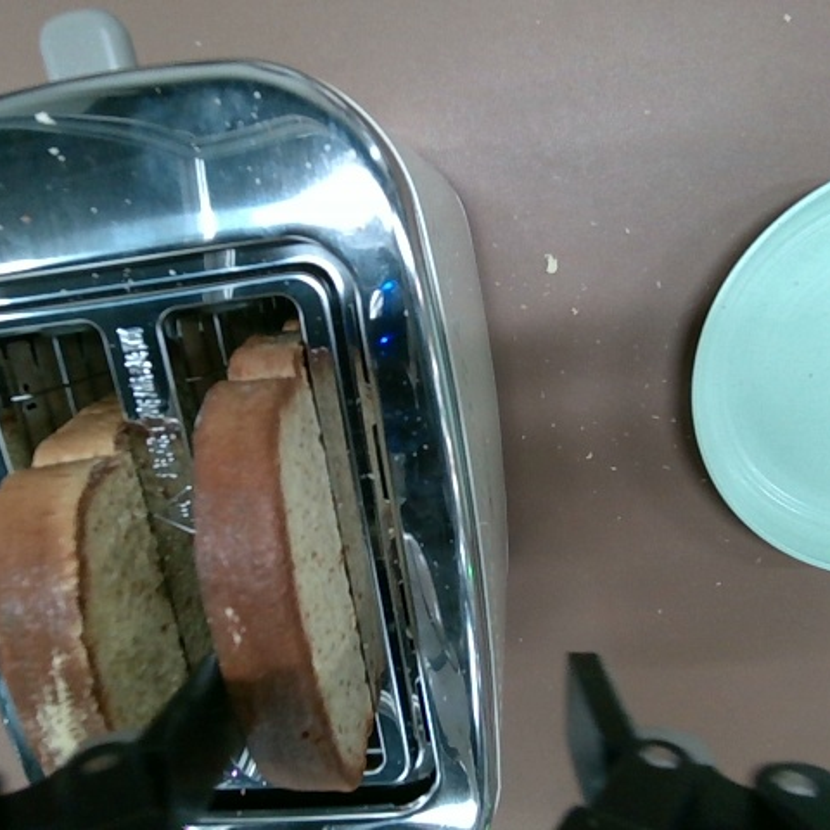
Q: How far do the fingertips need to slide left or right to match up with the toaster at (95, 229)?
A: 0.073 meters to the left to line up with the toaster at (95, 229).
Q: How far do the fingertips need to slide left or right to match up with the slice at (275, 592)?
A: 0.024 meters to the left to line up with the slice at (275, 592).
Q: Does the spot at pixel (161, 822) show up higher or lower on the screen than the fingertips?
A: In the picture, the spot at pixel (161, 822) appears lower than the fingertips.
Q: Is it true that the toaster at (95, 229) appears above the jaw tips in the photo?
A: Yes.
